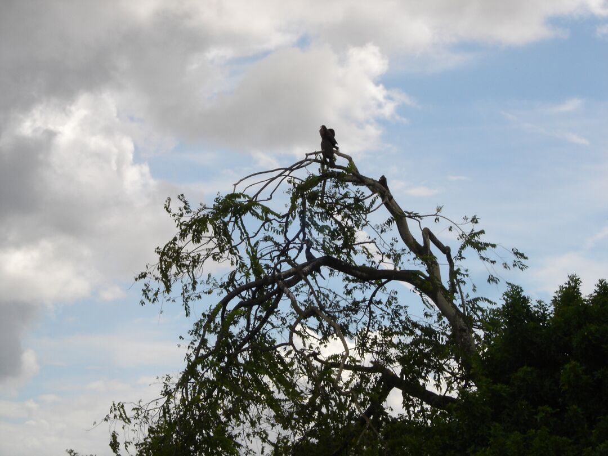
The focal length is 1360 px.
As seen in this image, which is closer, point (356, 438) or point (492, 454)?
point (492, 454)

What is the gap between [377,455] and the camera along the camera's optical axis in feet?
47.9

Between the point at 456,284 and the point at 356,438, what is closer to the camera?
the point at 356,438

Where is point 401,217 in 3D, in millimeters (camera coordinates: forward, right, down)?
(21937, 1570, -168)

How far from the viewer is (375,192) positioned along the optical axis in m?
21.7

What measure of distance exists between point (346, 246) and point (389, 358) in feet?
8.19

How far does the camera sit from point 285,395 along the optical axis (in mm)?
16656

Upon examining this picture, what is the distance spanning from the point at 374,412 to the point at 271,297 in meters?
3.25

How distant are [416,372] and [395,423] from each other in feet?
7.32

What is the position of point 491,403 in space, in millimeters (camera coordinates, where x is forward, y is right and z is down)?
(13727, 1899, 1774)

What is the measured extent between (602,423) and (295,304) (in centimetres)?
628

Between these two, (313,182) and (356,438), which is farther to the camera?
(313,182)

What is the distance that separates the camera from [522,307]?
14461 mm

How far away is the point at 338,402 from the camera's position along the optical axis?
52.3 feet

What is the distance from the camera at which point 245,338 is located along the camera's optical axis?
65.1 ft

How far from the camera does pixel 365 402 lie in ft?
56.5

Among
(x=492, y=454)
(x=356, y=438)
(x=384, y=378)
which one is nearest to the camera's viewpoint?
(x=492, y=454)

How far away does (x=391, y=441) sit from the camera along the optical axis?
14914mm

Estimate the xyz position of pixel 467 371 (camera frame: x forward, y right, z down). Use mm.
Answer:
(17078, 2058, 1810)

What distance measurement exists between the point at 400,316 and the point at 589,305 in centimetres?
818

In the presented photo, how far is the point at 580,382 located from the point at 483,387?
4.08 feet

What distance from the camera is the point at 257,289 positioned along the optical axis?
20.7 m

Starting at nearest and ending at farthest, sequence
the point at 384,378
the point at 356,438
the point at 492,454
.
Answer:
1. the point at 492,454
2. the point at 356,438
3. the point at 384,378
